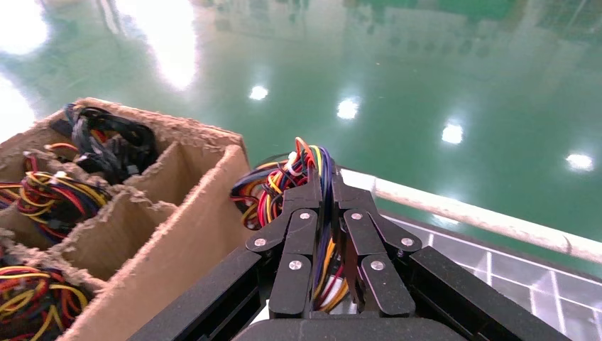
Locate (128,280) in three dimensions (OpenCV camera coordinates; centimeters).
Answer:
(-13.7, 8.4, 24.2)

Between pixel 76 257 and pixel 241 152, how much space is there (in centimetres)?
19.0

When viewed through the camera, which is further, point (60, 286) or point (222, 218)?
point (222, 218)

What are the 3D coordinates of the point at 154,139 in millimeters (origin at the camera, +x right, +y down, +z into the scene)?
(-197, -45, 409)

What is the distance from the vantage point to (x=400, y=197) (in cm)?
45.9

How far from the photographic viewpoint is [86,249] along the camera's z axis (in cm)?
30.4

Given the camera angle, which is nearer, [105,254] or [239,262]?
[239,262]

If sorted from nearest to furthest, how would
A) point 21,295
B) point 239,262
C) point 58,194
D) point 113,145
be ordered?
1. point 239,262
2. point 21,295
3. point 58,194
4. point 113,145

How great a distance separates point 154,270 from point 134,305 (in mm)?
30

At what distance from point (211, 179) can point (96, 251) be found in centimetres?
13.9

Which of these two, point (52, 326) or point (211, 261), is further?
point (211, 261)

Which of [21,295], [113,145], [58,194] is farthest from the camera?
[113,145]

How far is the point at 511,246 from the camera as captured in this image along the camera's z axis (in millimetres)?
407

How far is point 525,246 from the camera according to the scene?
0.405 metres

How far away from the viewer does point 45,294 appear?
25.1cm

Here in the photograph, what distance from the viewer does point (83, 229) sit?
0.297 m

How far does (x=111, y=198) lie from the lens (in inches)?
13.13

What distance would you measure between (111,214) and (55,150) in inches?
5.66

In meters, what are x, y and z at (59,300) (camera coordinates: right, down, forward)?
(-0.213, 0.110, 0.268)

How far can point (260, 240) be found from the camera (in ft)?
0.338

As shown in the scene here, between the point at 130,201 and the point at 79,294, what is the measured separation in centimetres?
10.1

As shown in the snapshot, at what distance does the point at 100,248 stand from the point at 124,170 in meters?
0.106

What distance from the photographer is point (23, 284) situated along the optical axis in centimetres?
24.5
